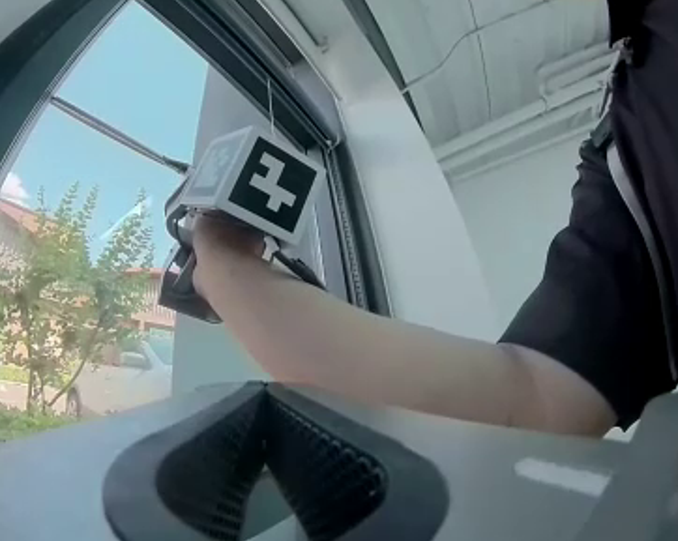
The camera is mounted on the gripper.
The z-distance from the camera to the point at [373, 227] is 76.9 centimeters.
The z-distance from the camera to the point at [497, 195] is 213.5 centimeters.
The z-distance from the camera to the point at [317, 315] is 18.1 centimeters.
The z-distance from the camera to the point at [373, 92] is 91.2 centimeters.
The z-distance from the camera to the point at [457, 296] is 64.3 centimeters.
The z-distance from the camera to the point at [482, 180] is 220.4 centimeters.
